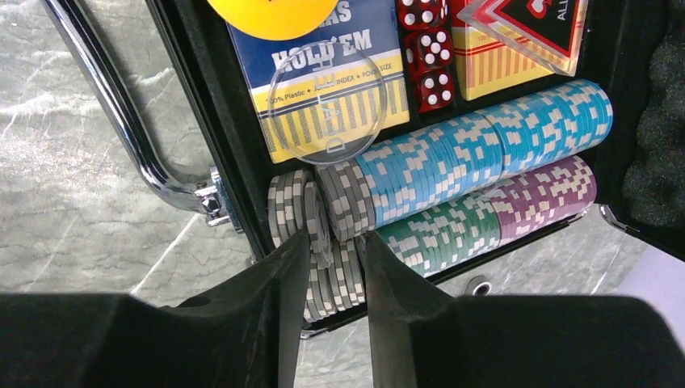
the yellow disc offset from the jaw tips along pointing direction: 4 centimetres.
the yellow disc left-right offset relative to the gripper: 2 centimetres left.
